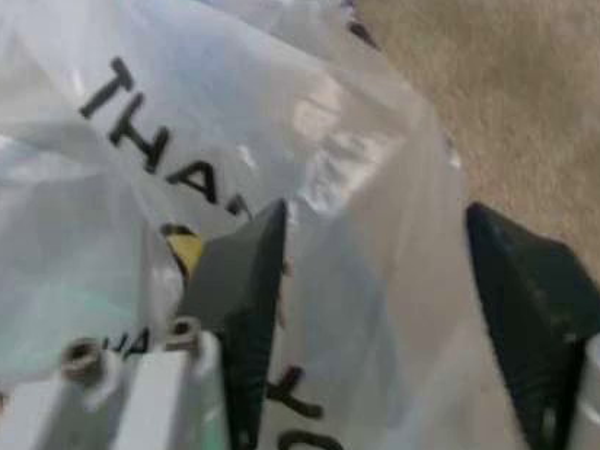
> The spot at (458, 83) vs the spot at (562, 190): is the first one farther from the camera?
yes
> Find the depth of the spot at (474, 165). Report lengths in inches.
18.9
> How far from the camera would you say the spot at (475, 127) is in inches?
19.7
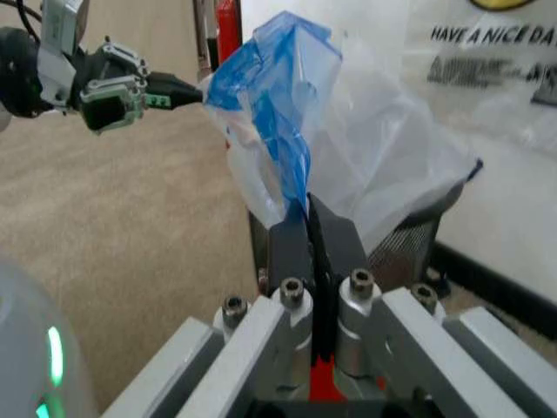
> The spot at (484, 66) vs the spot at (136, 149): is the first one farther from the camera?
no
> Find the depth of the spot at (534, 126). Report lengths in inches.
16.3
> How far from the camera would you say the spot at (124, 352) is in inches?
18.3
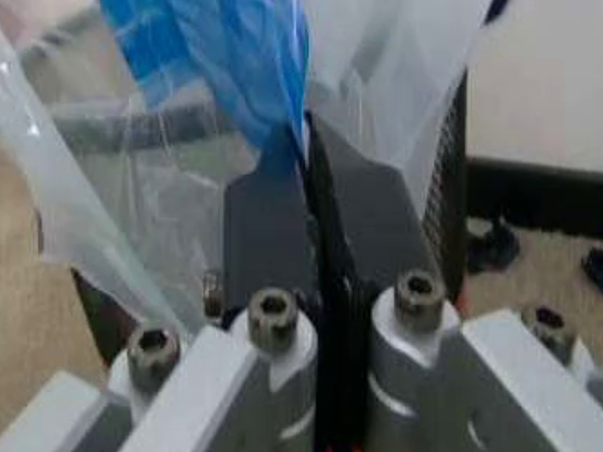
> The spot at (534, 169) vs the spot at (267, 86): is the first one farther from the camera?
yes
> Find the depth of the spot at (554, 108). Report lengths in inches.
21.5
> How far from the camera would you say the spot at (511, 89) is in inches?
22.1
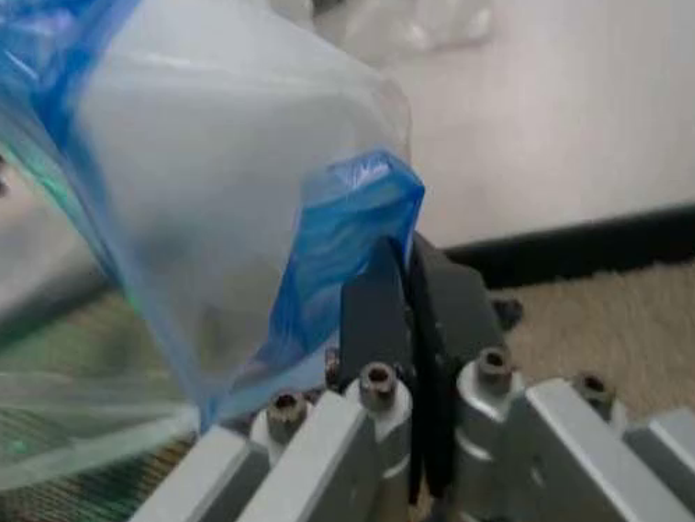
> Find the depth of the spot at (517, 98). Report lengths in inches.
18.0
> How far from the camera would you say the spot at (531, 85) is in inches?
17.6
